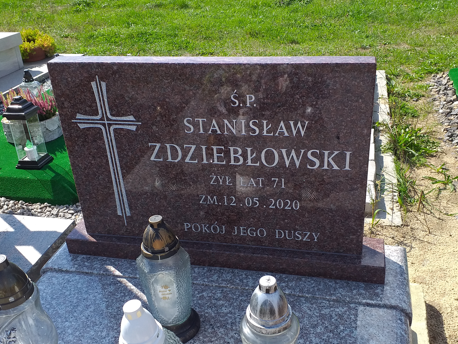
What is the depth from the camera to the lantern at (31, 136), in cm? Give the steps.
Edge pixels: (17, 95), (36, 169)
Real size across the view: about 34.4 cm
Size in pixels = sqrt((36 - 17)^2 + (169 - 95)^2) = 76 px
Focal length: about 480 px
Depth = focal length * real size / size in pixels = 480 * 34.4 / 76 = 217.3 cm
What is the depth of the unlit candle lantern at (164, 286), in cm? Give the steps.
Edge pixels: (152, 215), (182, 342)
Real size across the view: about 31.7 cm
Size in pixels = sqrt((182 - 152)^2 + (342 - 215)^2) = 130 px
Depth = focal length * real size / size in pixels = 480 * 31.7 / 130 = 117.0 cm
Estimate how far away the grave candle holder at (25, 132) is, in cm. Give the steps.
Edge pixels: (17, 95), (36, 169)
Real size across the view: about 34.4 cm
Size in pixels = sqrt((36 - 17)^2 + (169 - 95)^2) = 76 px
Depth = focal length * real size / size in pixels = 480 * 34.4 / 76 = 217.3 cm
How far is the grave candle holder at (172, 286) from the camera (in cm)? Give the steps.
Edge pixels: (158, 214), (183, 343)
Real size across the view: about 31.8 cm
Size in pixels = sqrt((183 - 158)^2 + (343 - 214)^2) = 131 px
Depth = focal length * real size / size in pixels = 480 * 31.8 / 131 = 116.5 cm
